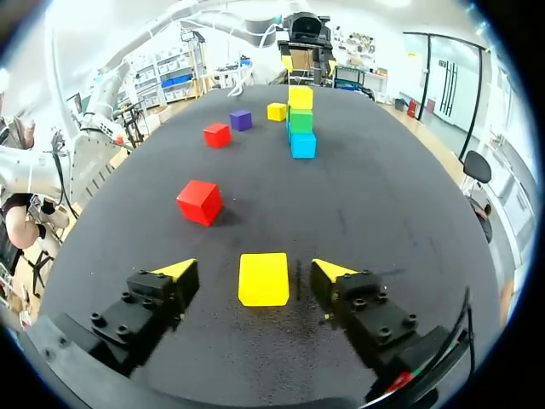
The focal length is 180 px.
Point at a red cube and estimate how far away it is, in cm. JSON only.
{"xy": [199, 199], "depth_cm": 15.2}
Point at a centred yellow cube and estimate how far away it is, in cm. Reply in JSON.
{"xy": [264, 287], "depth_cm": 9.8}
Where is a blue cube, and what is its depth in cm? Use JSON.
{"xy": [303, 142], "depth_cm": 22.6}
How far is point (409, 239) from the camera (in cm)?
13.6
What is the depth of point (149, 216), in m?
0.180
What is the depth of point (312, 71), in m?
2.954
